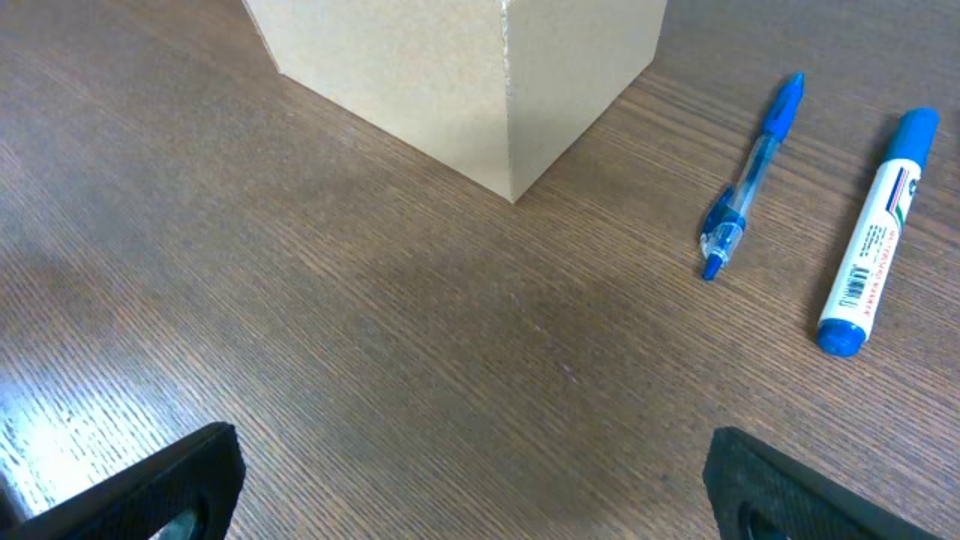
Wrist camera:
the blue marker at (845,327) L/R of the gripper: right
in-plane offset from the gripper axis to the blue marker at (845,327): right 0.14 meters and down 0.02 meters
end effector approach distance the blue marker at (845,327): 0.08 meters
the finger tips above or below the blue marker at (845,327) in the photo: below
